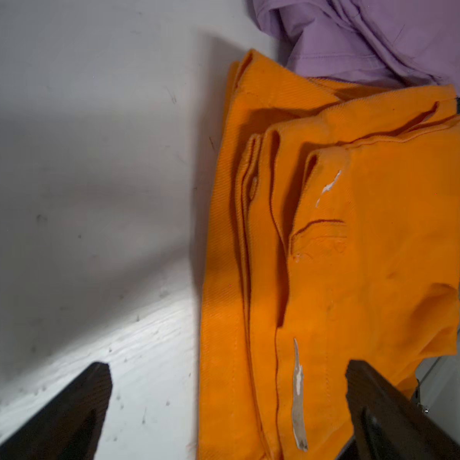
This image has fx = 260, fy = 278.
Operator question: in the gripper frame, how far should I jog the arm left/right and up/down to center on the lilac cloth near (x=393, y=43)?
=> right: 12.9 cm, up: 11.6 cm
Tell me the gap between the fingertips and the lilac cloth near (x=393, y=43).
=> ~24.9 cm
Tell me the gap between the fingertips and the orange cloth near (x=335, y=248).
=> ~10.4 cm
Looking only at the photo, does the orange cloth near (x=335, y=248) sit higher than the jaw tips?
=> yes
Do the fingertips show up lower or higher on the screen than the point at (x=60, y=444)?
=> higher
